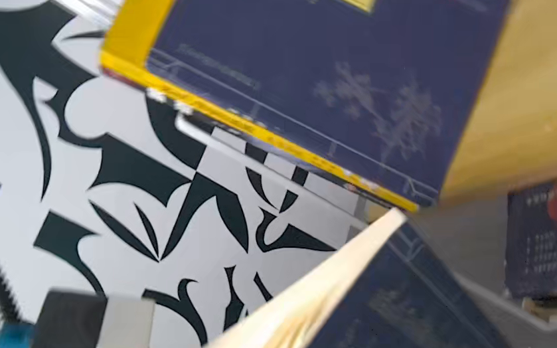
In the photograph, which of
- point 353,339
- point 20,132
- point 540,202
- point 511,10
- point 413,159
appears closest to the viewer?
point 353,339

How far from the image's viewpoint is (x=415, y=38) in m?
0.271

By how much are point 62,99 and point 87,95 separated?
0.038m

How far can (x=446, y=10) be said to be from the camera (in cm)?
27.5

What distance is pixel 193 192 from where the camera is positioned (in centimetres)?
77.1

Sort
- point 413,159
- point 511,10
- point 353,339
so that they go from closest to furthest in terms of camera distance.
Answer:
point 353,339 < point 413,159 < point 511,10

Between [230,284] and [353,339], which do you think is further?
[230,284]

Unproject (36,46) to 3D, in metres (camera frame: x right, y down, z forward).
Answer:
(-0.380, -0.181, 0.734)

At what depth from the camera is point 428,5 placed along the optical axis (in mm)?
275

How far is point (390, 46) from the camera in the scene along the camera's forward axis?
10.60 inches

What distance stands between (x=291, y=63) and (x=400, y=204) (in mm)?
102

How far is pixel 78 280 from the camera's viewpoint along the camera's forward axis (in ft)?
2.177

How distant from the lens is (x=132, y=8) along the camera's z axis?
27.4 centimetres

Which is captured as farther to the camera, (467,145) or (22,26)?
(22,26)

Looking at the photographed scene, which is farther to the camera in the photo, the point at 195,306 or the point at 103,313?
the point at 195,306

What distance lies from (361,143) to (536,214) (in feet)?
0.611

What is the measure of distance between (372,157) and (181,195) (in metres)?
0.550

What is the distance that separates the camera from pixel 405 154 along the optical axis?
26.0 centimetres

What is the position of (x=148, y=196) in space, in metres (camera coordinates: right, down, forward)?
(-0.215, 0.039, 0.739)

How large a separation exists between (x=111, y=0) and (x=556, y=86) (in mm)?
686

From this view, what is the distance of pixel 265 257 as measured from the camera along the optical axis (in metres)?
0.792

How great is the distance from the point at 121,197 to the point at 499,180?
0.615m

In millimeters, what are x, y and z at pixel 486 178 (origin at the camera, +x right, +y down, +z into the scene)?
(109, 3, 235)
